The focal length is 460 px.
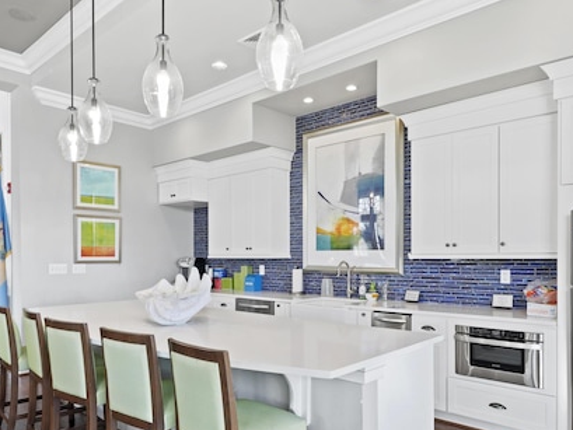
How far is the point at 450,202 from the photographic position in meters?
3.71

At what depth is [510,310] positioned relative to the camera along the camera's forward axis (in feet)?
11.4

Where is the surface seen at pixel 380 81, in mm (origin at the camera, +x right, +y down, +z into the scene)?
(723, -1015, 3692)

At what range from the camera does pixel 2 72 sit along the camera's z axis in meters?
4.48

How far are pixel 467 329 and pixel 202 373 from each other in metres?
2.22

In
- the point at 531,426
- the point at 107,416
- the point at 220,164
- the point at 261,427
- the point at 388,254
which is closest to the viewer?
the point at 261,427

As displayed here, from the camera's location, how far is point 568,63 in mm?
2902

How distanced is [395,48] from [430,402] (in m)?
2.58

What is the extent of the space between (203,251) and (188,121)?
1.78 meters

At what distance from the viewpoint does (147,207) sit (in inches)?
232

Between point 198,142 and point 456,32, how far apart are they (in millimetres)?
2980

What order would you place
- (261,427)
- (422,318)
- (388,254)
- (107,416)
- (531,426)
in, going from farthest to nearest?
(388,254) > (422,318) > (531,426) > (107,416) > (261,427)

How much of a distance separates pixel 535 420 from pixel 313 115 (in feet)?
11.4

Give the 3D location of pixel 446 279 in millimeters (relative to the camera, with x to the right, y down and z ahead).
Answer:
(1367, 560, 3942)

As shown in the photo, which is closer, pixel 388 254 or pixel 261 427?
pixel 261 427

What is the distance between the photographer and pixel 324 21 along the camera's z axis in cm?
361

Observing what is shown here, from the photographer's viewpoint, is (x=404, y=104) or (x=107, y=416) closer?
(x=107, y=416)

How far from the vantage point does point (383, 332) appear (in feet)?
7.91

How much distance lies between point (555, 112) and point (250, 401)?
8.97 feet

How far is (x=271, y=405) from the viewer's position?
7.08ft

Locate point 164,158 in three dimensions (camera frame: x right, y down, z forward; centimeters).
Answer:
(-152, -68, 582)

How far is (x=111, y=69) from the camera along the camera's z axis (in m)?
4.49

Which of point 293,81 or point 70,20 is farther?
point 70,20
